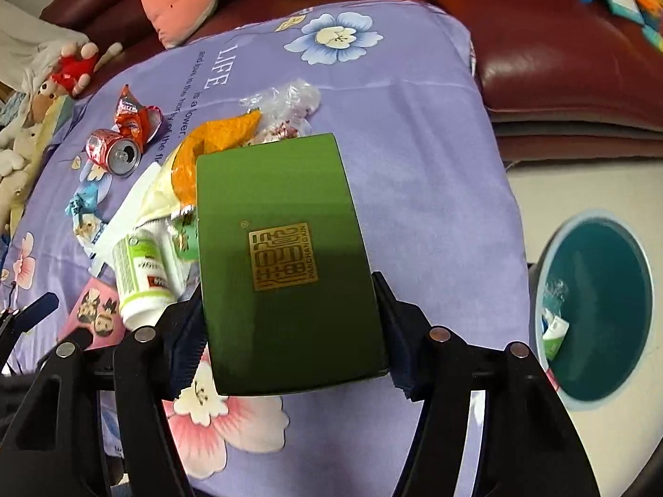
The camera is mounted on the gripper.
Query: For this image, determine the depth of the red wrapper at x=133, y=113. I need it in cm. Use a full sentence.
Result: The camera sees the red wrapper at x=133, y=113 at a depth of 32 cm.
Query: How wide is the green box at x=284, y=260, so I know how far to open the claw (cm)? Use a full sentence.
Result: To fit around the green box at x=284, y=260, the fingers should spread 6 cm.
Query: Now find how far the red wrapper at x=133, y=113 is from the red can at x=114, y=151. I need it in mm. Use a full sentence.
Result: Measured in 3D, the distance from the red can at x=114, y=151 to the red wrapper at x=133, y=113 is 56 mm.
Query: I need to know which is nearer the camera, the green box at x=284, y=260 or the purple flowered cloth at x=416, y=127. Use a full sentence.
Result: Comparing the green box at x=284, y=260 with the purple flowered cloth at x=416, y=127, the nearer to the camera is the green box.
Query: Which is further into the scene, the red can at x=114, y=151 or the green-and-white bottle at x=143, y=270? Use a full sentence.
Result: Of the two, the red can at x=114, y=151 and the green-and-white bottle at x=143, y=270, the farther is the red can.
